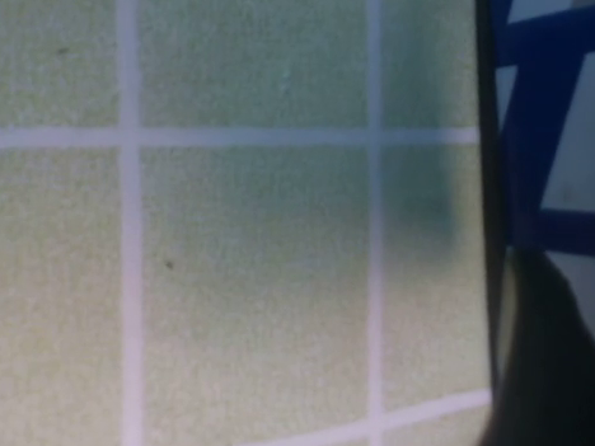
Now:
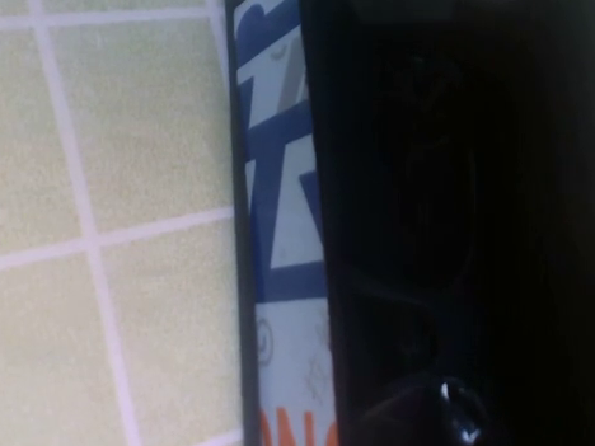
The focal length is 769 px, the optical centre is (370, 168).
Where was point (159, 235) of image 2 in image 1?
[438, 145]
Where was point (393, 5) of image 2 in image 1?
moved
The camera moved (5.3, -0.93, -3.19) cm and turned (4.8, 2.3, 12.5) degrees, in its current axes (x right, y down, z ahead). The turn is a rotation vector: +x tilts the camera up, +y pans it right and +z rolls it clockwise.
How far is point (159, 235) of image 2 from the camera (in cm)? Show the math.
In image 1: (438, 145)
Lens distortion: small
With the camera's turn undone = (438, 145) rotated by (-4.8, -2.3, -12.5) degrees = (408, 198)
Shift in x = 408 - 159 = 249 px
Pixels from centre = 408 - 370 = 38 px
Depth = (focal length × move right - pixels from centre × move ahead) / shift = (769 × 5.3 - 38 × (-3.19)) / 249 = (4075.7 - (-121.22)) / 249 = 4196.92 / 249 = 16.9 cm
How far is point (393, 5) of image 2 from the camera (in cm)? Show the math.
In image 1: it moved, so can't triangulate
Estimated depth ≈ 13.7 cm
